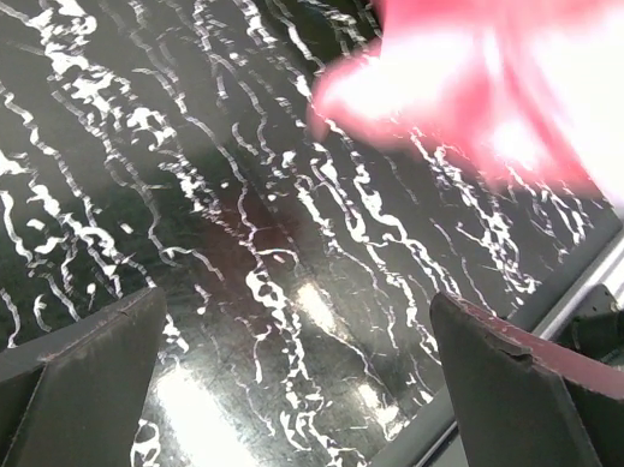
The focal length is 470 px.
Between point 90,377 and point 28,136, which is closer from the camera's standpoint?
point 90,377

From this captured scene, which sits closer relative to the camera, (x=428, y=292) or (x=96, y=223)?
(x=96, y=223)

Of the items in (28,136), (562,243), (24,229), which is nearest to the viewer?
(24,229)

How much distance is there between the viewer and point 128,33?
0.472 metres

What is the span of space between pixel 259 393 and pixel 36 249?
0.705ft

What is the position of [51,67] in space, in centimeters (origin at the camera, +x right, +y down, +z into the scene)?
(-23.9, -15.2, 42.3)

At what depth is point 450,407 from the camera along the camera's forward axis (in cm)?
47.6

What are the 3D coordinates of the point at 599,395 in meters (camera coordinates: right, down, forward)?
(0.044, 0.025, 0.071)

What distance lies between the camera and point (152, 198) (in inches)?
16.50

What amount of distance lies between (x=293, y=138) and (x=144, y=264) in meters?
0.214

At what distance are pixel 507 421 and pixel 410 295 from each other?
1.358 feet

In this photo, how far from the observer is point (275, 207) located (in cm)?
47.1

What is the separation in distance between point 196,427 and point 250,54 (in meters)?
0.393

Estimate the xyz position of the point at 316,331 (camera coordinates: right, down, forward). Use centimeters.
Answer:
(0.4, 9.3, 44.0)

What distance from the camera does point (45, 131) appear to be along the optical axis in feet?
1.312

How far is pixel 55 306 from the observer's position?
13.95 inches

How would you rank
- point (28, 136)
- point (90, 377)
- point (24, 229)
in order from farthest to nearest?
1. point (28, 136)
2. point (24, 229)
3. point (90, 377)

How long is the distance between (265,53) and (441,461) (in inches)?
18.57

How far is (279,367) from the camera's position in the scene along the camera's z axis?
0.412 metres

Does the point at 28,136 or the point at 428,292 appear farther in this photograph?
the point at 428,292

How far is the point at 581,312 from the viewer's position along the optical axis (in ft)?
1.951

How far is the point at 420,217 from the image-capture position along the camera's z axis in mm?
549
